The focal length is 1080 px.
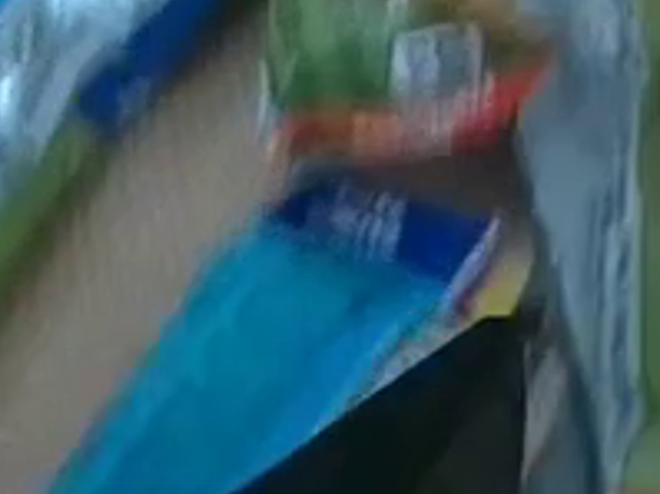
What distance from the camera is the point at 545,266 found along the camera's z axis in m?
0.13

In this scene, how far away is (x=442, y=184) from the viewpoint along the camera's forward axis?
136 mm

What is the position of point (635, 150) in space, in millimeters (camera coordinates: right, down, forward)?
(34, -11, 118)

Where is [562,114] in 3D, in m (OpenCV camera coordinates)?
(0.028, -0.016, 0.128)

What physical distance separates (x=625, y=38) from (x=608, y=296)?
0.03 meters

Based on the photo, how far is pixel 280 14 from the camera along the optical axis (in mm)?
136

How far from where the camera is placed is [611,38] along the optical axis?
0.409 ft

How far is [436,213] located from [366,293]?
0.01 m

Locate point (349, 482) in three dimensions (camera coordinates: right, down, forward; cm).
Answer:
(0.2, 1.5, 7.3)

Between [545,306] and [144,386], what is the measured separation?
1.80 inches

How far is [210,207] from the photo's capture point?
15.0 centimetres

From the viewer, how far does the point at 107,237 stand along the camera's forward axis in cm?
15.0

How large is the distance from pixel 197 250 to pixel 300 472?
7.5cm

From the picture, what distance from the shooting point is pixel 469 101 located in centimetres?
13.1

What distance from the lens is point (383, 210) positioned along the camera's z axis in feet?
0.45

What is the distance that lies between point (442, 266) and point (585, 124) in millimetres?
24

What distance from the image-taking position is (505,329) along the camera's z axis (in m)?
0.10

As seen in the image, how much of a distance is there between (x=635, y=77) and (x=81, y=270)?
7.4cm
